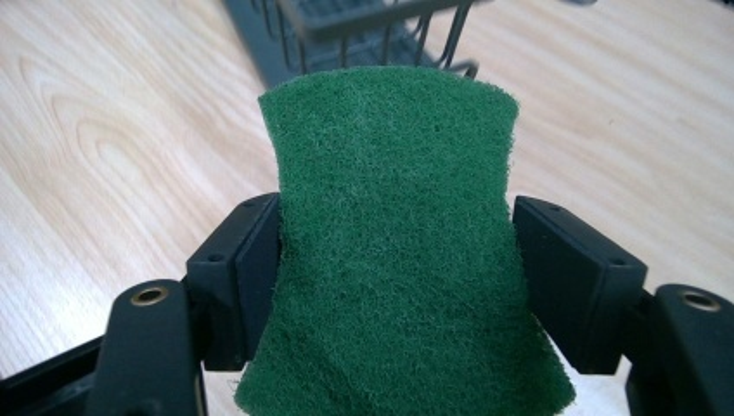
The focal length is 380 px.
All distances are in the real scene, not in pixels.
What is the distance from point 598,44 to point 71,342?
1.303 feet

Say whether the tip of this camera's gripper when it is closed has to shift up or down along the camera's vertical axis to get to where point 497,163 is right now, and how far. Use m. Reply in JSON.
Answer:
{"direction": "up", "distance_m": 0.018}

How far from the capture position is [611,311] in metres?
0.067

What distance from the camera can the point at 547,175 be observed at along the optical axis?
0.768 feet

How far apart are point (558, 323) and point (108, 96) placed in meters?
0.281

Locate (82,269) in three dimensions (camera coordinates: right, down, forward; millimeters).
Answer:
(-143, 31, 188)

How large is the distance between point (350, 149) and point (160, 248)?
0.500 feet

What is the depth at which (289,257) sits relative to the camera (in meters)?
0.090

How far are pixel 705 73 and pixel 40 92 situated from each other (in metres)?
0.476

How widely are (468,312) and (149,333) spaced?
6.2 centimetres

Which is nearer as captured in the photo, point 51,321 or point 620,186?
point 51,321

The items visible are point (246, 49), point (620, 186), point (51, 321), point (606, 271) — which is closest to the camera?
point (606, 271)

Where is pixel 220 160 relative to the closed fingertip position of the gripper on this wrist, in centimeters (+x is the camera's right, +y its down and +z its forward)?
(-9.5, -3.5, 11.1)

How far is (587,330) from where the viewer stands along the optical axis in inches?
2.72

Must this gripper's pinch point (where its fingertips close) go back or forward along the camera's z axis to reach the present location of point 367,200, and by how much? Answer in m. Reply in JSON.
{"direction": "back", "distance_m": 0.025}

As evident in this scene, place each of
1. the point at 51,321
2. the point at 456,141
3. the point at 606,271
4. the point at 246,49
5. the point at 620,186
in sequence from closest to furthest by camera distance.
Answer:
the point at 606,271, the point at 456,141, the point at 51,321, the point at 620,186, the point at 246,49

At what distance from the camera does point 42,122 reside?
22.9cm

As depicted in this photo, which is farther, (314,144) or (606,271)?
(314,144)

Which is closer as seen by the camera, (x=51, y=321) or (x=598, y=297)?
(x=598, y=297)

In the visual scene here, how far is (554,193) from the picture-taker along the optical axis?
22.8cm

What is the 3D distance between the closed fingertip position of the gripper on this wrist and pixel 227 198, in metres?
0.132

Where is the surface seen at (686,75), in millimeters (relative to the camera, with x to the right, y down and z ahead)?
(247, -102, 289)

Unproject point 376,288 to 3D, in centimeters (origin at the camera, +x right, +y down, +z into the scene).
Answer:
(0.2, 1.8, 8.4)

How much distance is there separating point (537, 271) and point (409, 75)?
0.183 ft

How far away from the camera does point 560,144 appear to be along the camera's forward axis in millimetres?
246

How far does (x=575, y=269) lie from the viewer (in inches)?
2.85

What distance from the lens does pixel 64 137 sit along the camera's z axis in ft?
0.736
